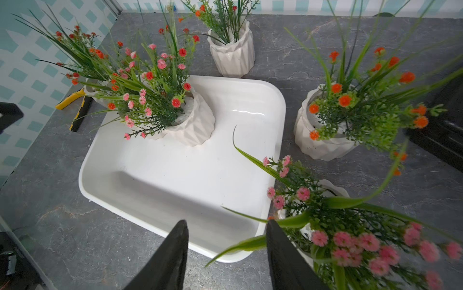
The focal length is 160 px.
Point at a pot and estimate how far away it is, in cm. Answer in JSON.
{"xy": [234, 56], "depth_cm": 31.8}
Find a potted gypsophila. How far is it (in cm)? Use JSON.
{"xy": [230, 40], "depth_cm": 32.6}
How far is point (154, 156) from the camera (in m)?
0.354
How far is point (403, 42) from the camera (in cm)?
29.5
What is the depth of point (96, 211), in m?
0.353
